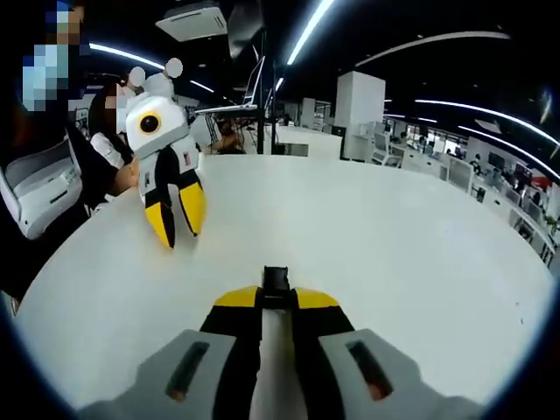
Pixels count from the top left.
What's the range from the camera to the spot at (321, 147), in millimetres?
2024
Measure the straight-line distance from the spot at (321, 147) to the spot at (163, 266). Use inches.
83.2
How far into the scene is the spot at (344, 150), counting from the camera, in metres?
3.933
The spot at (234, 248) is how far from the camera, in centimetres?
18.0
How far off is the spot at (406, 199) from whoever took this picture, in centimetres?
34.1
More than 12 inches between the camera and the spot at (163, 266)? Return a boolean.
False
